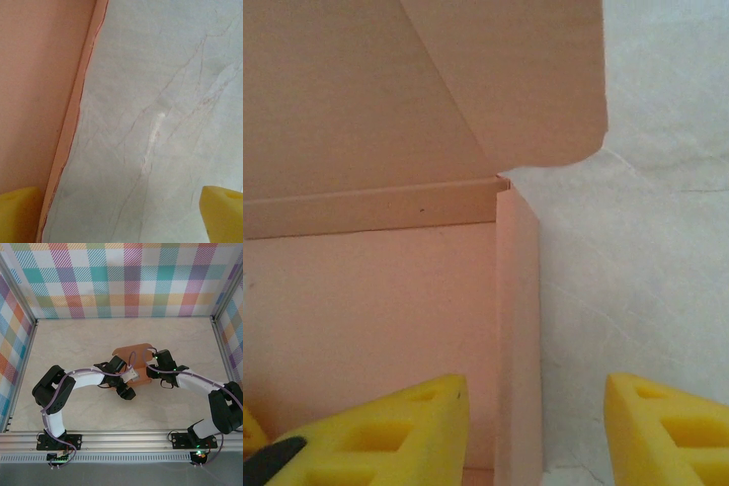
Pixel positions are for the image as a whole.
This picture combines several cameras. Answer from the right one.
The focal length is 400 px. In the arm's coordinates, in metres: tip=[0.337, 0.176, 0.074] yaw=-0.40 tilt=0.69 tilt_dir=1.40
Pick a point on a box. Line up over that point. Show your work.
Box: pixel (361, 294)
Going straight down, the gripper lands at: (565, 369)
Offset right in the picture ~ -0.090 m
Offset up in the picture ~ 0.031 m
Picture right, in the arm's axes = (cos(yaw), sin(yaw)) = (cos(-0.40), sin(-0.40)) = (0.921, -0.389)
Picture up, in the arm's axes = (-sin(yaw), cos(yaw)) = (0.389, 0.921)
Move = offset right * picture right + offset up * picture up = -0.090 * (0.921, -0.389) + 0.031 * (0.389, 0.921) = (-0.071, 0.064) m
Target = tip + move = (0.337, 0.176) + (-0.071, 0.064) = (0.266, 0.240) m
Distance to move = sqrt((-0.071)**2 + 0.064**2) = 0.096 m
Lined up before the move (within 0.02 m)? 0.096 >= 0.02, so no
